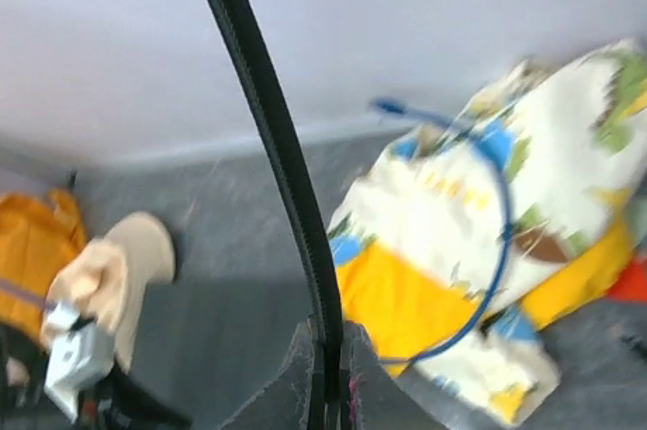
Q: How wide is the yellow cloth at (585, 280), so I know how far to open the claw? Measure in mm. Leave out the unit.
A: 36
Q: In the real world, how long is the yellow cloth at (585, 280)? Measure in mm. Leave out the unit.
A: 106
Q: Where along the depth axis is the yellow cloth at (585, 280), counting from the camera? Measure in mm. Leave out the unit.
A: 449
